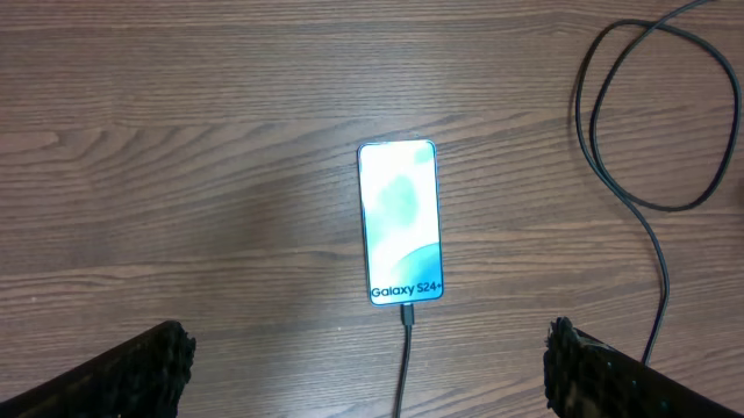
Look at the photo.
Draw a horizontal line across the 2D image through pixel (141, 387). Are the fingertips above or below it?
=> Above
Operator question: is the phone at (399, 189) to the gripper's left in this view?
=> No
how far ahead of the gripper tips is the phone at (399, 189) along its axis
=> About 26.7 centimetres
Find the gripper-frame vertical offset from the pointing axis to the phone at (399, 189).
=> 7.2 centimetres down
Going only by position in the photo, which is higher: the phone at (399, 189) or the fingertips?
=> The phone at (399, 189)
